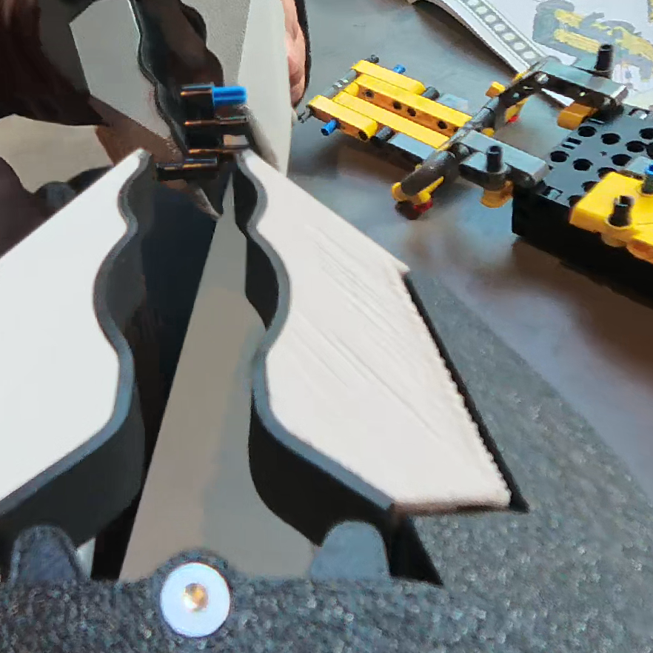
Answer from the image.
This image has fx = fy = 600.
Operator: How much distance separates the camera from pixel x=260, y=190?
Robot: It's 4.5 in away.
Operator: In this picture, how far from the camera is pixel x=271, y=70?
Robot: Maybe 6.0 in.
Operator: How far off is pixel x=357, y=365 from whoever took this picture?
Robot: The camera is 3.3 in from pixel x=357, y=365.
